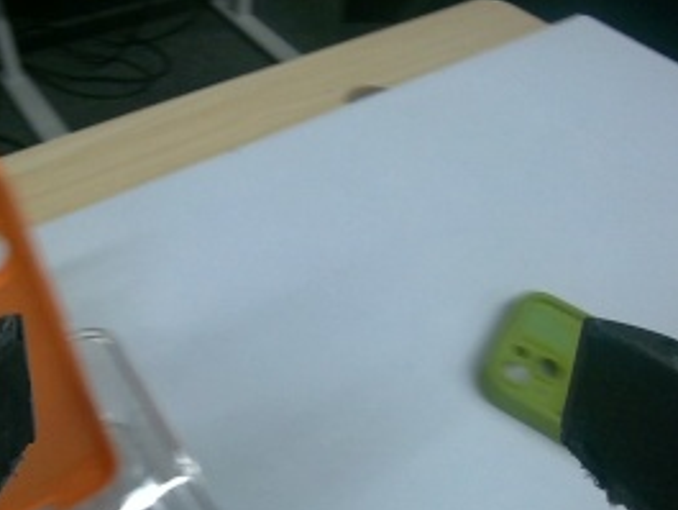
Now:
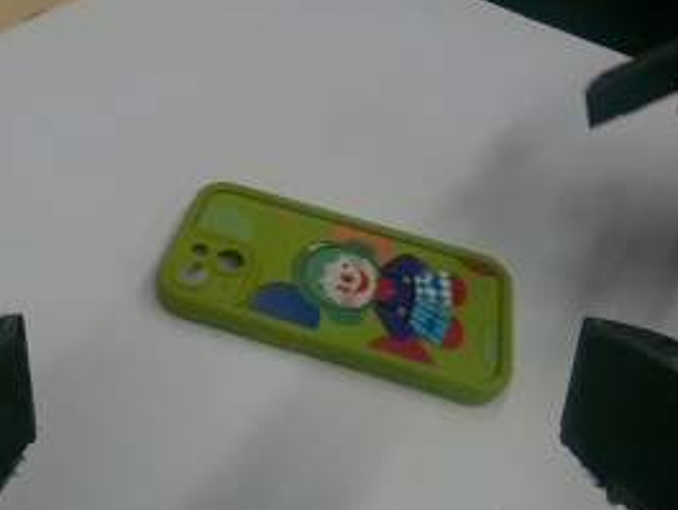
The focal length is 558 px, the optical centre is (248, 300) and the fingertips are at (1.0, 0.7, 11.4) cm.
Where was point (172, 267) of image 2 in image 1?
[496, 363]
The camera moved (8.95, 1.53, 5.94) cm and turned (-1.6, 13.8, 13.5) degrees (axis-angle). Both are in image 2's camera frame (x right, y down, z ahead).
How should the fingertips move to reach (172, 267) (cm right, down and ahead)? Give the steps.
Match in image 1: (496, 363)
Lens distortion: small
Corrected for the turn = (496, 363) rotated by (1.6, -13.8, -13.5) degrees = (354, 303)
Parallax in x = 354 − 172 = 182 px
Pixels from centre = 354 − 248 = 106 px
Depth = (focal length × move right − pixels from centre × move ahead) / parallax = (558 × 8.95 − 106 × 5.94) / 182 = (4994.1 − 629.64) / 182 = 4364.46 / 182 = 24.0 cm
Right of the camera = (x − centre x) × depth / focal length = (172 − 248) × 24.0 / 558 = -3.3 cm
Down from the camera = (y − centre y) × depth / focal length = (267 − 300) × 24.0 / 558 = -1.4 cm
From the fingertips = (right, down, depth) − fingertips = (-3.3, -1.4, 24.0) − (1.0, 0.7, 11.4) = (-4.3, -2.1, 12.6) cm
Between the fingers? no
